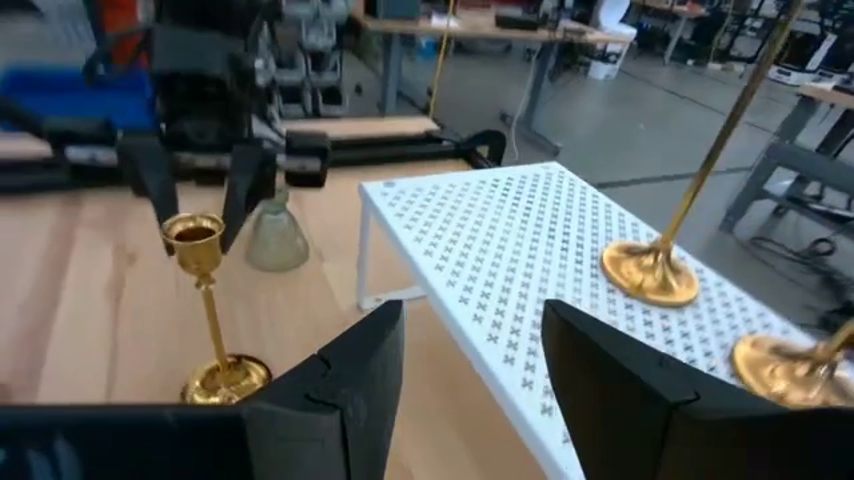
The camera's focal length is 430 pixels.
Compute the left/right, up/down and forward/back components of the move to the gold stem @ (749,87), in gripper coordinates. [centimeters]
right 16.6 centimeters; up 5.3 centimeters; forward 15.6 centimeters

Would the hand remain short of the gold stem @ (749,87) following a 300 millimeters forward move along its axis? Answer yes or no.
no

